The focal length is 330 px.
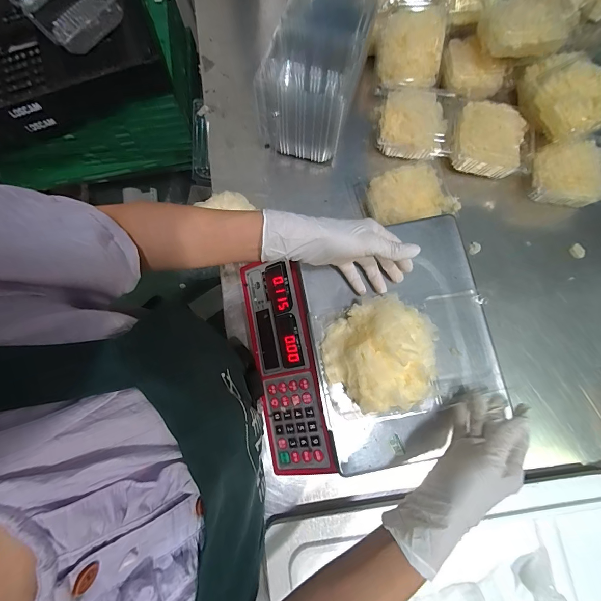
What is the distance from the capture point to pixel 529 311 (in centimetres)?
53.0

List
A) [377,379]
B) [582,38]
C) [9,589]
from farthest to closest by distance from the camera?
[582,38] > [377,379] > [9,589]

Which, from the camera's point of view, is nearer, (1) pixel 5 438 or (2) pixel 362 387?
(1) pixel 5 438

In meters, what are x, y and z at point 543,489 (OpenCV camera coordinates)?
(0.329, 0.256, 0.447)

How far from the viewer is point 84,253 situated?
250mm

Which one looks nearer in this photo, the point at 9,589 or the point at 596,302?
the point at 9,589

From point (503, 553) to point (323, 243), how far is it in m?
0.475

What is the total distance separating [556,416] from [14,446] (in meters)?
0.637

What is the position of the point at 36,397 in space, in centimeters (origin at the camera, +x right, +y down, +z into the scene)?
(-13.2, 4.9, 16.5)

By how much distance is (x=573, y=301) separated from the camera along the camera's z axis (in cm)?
52.5

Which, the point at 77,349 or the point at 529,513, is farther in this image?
the point at 529,513

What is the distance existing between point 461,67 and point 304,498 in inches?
28.51

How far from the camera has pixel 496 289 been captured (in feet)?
1.769

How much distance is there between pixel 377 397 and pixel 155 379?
22.5cm

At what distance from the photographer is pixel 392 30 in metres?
0.531

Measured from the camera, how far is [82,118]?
0.742 m

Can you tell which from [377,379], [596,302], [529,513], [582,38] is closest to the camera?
[377,379]

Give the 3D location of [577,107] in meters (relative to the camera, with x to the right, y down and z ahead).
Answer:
(0.390, -0.272, 0.464)

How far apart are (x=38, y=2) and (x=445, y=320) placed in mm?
1021

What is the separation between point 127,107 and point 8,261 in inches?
29.54

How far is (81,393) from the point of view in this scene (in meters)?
0.181

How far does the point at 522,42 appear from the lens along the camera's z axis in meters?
0.488

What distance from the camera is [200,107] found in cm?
48.1
